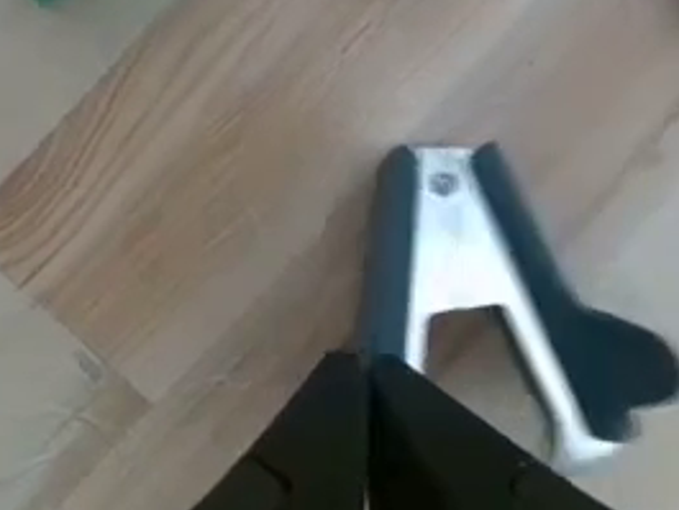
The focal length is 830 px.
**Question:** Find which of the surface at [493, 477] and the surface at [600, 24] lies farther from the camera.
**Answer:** the surface at [600, 24]

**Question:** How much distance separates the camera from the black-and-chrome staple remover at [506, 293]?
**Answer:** 13.5 centimeters

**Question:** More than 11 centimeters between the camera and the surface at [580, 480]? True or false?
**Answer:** true

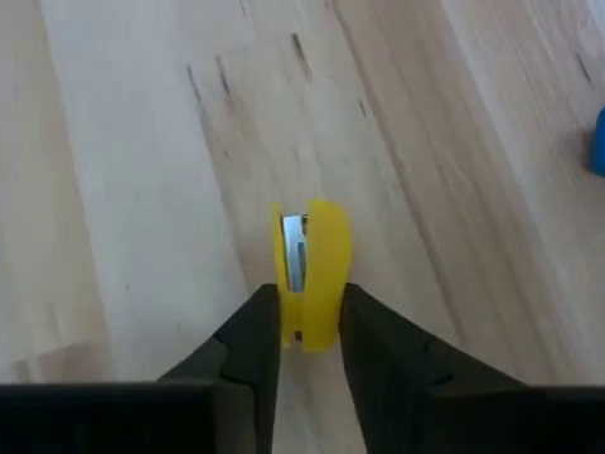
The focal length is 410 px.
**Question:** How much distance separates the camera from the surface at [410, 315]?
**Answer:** 12.0 centimeters

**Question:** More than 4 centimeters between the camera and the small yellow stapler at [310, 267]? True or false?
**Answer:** true

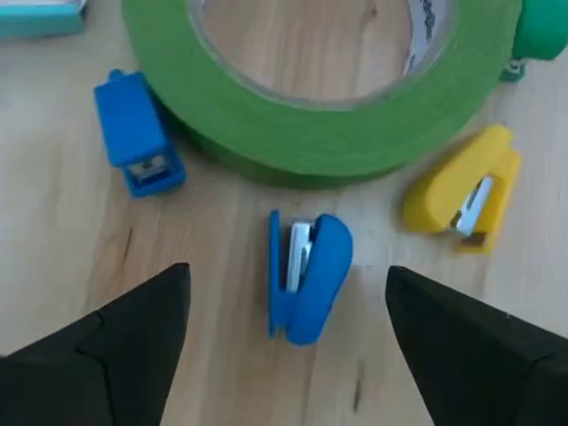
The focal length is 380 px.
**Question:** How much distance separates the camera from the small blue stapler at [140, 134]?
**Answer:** 10.4 centimeters

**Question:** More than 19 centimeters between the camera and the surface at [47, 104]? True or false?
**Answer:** false

